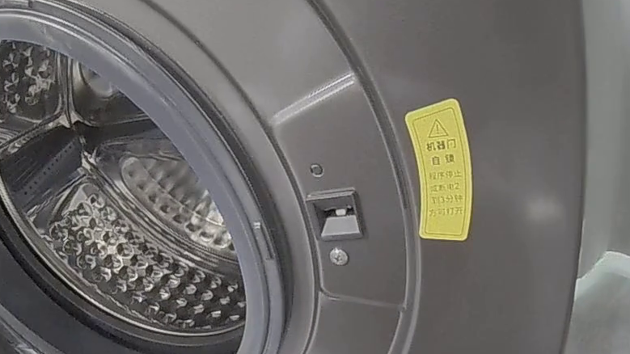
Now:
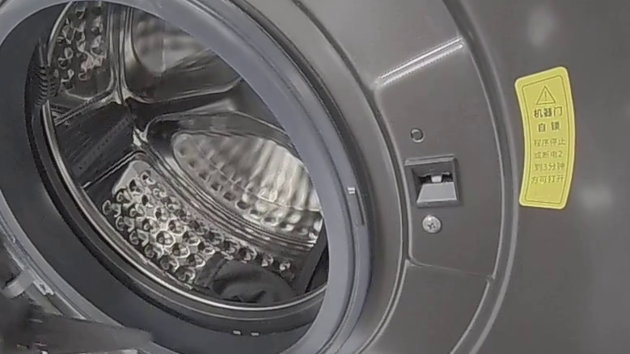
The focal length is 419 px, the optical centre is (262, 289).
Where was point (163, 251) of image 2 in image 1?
[110, 275]
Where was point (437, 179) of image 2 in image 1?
[341, 212]
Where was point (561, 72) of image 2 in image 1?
[452, 104]
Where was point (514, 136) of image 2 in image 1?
[410, 169]
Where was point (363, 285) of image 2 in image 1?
[279, 317]
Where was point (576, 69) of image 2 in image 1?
[468, 101]
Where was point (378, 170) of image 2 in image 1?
[284, 204]
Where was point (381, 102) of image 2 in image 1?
[280, 137]
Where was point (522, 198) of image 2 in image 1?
[423, 231]
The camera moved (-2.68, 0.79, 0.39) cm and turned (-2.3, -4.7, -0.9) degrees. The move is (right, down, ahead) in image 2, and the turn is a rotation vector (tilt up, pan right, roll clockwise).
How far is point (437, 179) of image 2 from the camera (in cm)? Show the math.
Match in image 1: (341, 212)
Lens distortion: too large to triangulate
Estimated depth ≈ 16.8 cm
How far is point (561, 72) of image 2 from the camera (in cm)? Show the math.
Match in image 1: (452, 104)
Lens distortion: too large to triangulate
Estimated depth ≈ 11.5 cm
